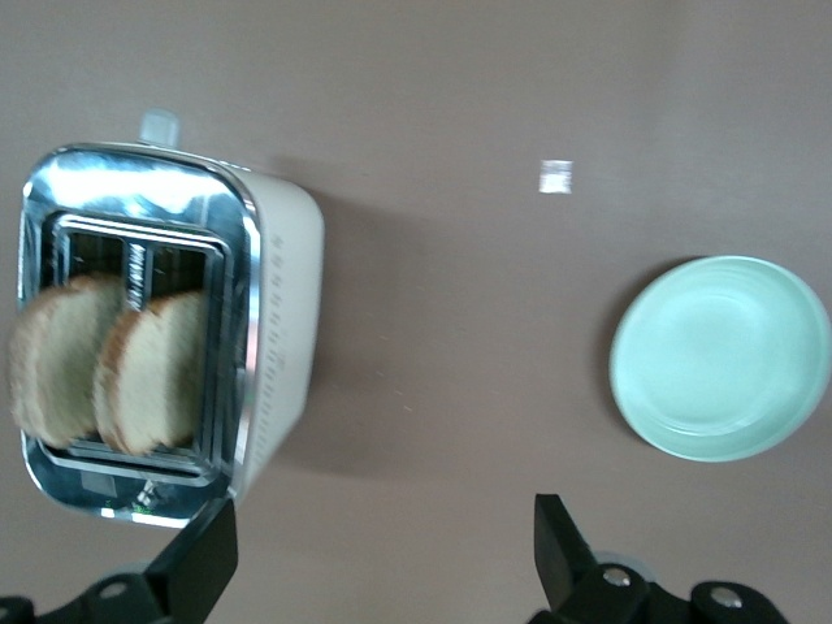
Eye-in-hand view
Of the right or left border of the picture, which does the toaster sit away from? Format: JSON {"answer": "right"}
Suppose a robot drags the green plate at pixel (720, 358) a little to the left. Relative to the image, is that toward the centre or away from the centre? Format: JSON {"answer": "toward the centre"}
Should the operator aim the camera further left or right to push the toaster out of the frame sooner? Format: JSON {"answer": "right"}
